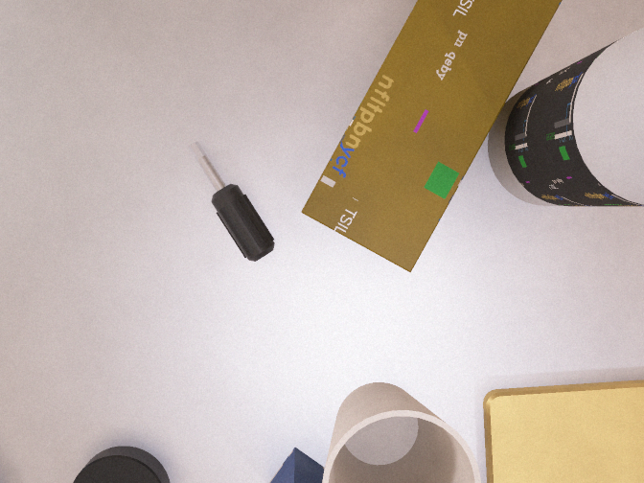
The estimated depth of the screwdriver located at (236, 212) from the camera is forty-six centimetres.
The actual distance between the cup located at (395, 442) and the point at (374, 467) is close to two centimetres.
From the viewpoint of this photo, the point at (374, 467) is forty-eight centimetres away.
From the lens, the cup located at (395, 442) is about forty-eight centimetres away.
